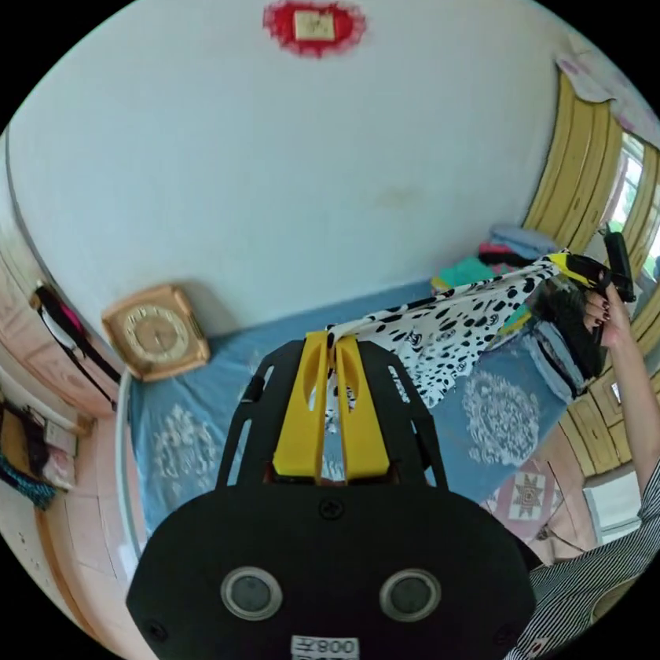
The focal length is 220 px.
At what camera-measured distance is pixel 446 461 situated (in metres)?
0.741

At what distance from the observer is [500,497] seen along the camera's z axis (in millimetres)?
607

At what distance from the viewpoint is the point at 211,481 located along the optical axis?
2.206 ft

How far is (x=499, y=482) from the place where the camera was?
0.653 meters

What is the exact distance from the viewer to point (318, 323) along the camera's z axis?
116.0 cm
